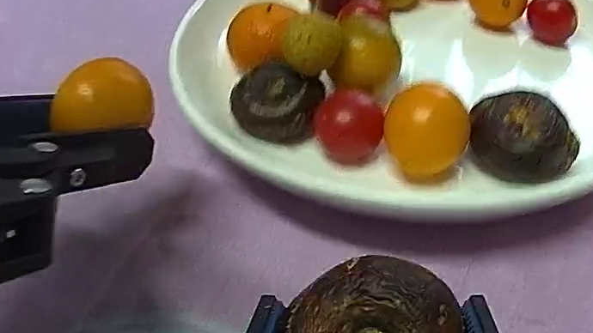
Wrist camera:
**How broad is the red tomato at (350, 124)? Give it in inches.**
1 inch

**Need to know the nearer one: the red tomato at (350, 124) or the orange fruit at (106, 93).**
The orange fruit

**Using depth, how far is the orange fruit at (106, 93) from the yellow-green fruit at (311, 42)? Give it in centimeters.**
9 centimeters

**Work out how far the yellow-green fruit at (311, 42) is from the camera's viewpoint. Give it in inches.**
8 inches

